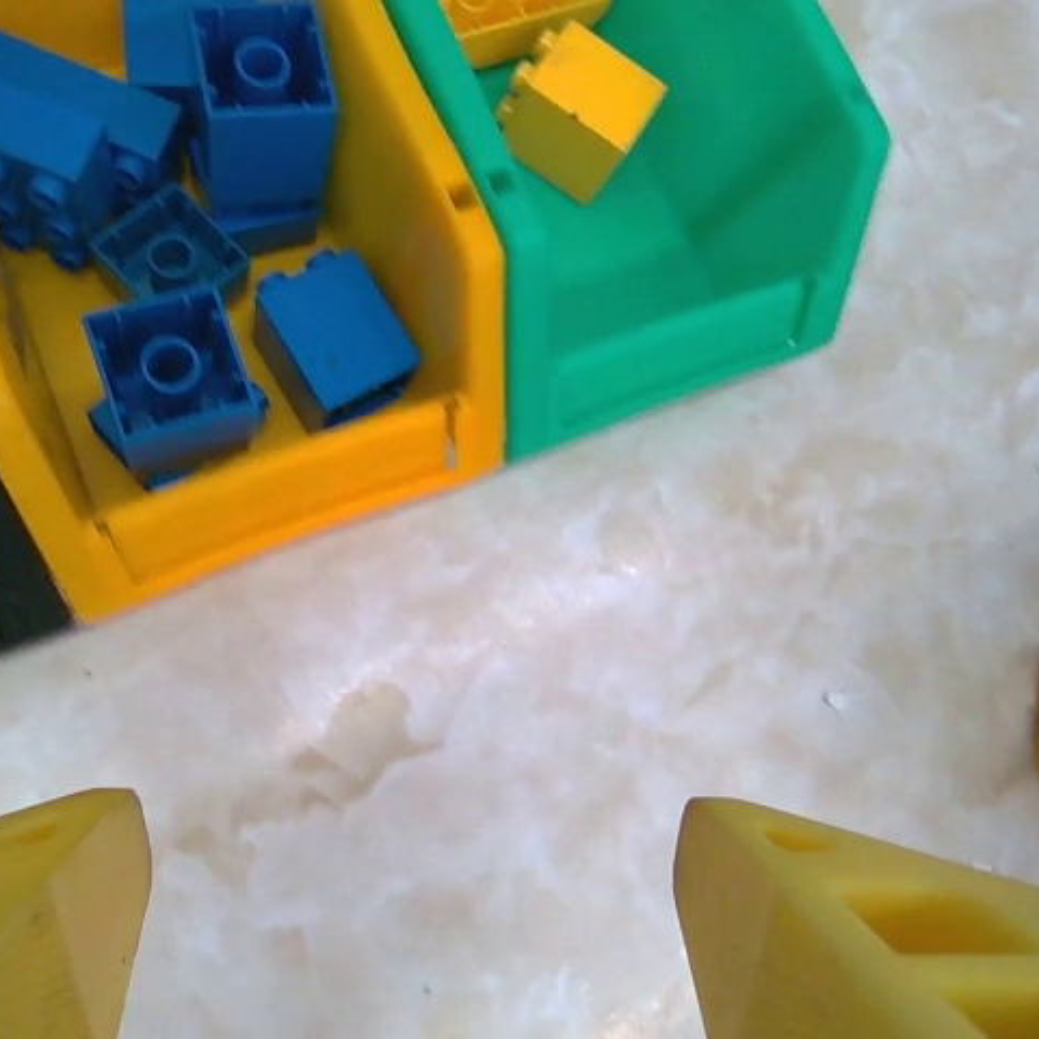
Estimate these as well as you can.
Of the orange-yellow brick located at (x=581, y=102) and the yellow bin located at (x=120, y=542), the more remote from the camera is the orange-yellow brick.
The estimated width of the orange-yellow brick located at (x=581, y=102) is 0.044 metres.
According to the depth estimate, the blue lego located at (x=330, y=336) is 0.233 metres from the camera.
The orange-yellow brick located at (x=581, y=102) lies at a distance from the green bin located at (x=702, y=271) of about 0.073 metres.
